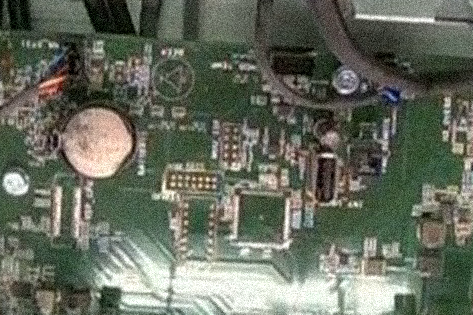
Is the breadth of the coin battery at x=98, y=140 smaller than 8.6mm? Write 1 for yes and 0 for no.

0

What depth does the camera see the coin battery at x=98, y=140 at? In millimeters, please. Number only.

227

